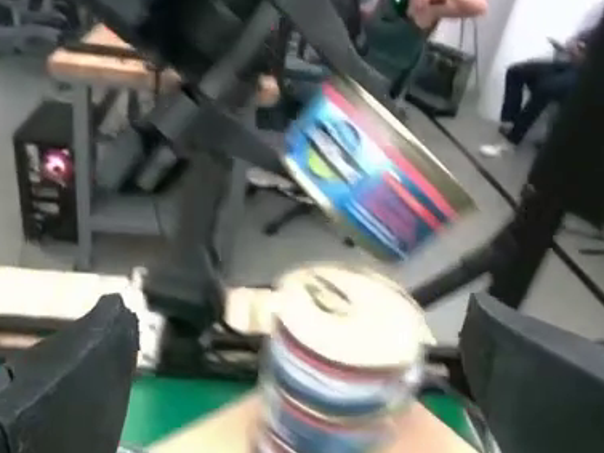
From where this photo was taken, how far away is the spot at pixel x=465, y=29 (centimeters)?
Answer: About 493.1cm
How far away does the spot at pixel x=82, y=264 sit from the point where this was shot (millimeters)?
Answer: About 2005mm
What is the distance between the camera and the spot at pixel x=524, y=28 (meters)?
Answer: About 4.341m
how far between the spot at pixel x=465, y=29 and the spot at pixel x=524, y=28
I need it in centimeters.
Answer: About 69.0cm
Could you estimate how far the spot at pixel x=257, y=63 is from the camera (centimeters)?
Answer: About 25.3cm
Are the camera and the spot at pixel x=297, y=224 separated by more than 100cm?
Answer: Yes
